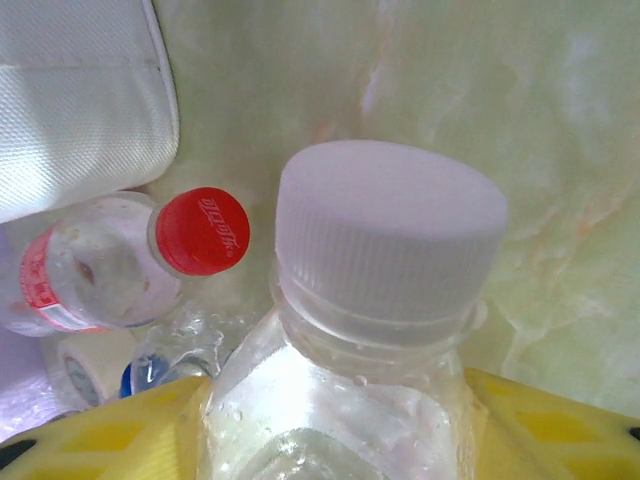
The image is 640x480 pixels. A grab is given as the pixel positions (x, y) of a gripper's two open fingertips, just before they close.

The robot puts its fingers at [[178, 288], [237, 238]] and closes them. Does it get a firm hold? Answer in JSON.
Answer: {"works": false, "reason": "finger_hits_object"}

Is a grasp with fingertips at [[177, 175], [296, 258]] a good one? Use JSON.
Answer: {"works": true}

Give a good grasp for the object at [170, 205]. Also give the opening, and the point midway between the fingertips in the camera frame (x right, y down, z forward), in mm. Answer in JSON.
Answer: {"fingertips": [[207, 127], [247, 296]], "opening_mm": 69, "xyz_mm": [-37, -9, 153]}

